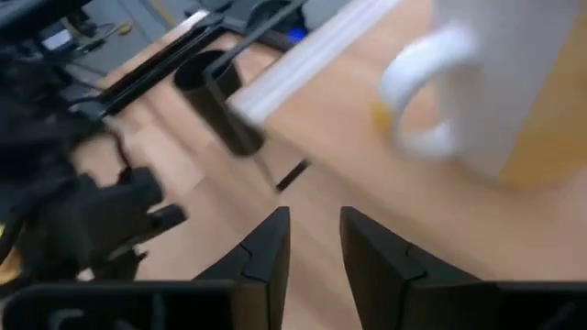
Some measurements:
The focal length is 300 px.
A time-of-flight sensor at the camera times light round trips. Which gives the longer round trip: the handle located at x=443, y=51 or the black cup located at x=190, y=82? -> The black cup
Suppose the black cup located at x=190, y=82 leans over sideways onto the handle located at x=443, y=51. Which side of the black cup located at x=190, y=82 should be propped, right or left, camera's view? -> Right
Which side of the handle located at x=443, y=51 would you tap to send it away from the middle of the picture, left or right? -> Left
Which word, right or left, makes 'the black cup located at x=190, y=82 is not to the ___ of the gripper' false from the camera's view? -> Left
